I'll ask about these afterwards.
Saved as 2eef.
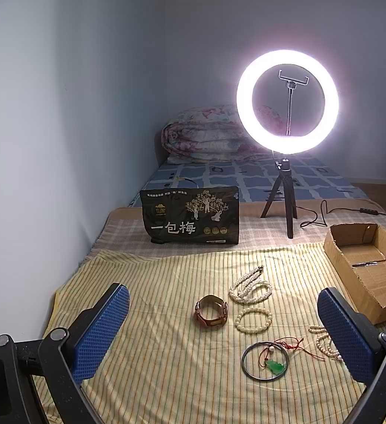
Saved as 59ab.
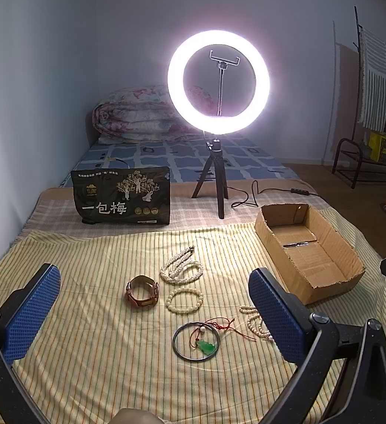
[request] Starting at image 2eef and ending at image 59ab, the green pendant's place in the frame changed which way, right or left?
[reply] left
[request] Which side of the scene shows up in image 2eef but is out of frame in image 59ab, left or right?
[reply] left
